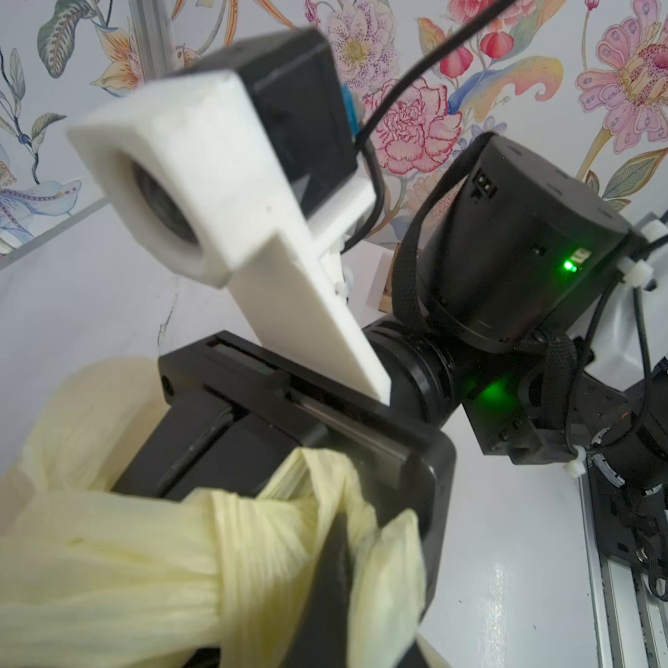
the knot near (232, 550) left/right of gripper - left
